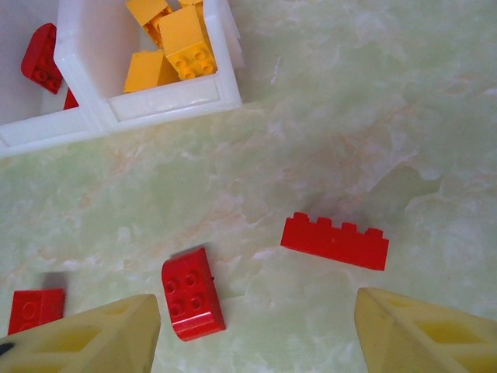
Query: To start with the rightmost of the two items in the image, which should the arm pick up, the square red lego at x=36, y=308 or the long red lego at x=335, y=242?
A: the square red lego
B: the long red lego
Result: B
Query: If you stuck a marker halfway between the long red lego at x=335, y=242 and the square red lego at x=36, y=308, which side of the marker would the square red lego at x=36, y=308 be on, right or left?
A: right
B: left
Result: B
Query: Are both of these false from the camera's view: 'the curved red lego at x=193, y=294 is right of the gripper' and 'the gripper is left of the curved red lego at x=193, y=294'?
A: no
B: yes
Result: B
